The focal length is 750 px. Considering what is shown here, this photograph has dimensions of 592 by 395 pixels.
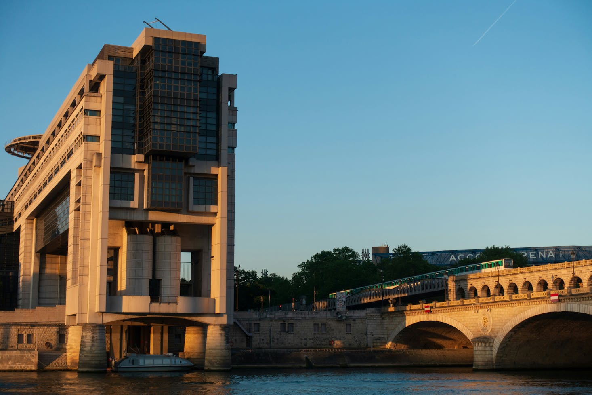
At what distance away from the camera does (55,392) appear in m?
68.7

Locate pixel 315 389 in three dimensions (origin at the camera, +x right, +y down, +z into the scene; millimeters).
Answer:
(2022, 19362, 75688)

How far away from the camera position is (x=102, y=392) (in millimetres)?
69625

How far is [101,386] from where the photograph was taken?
7475 cm

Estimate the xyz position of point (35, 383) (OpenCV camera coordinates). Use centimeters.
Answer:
(-2674, 1909, 7675)

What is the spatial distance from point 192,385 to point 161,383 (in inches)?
158

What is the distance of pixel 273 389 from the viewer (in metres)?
76.1

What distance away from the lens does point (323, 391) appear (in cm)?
7381

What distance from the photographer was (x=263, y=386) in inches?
3083

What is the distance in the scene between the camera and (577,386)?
7406 cm

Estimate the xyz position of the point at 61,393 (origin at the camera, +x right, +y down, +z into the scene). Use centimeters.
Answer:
(-2134, 1783, 6825)

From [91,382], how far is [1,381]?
32.7 feet

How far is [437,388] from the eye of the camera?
75.4m

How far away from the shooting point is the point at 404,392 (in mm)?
72125
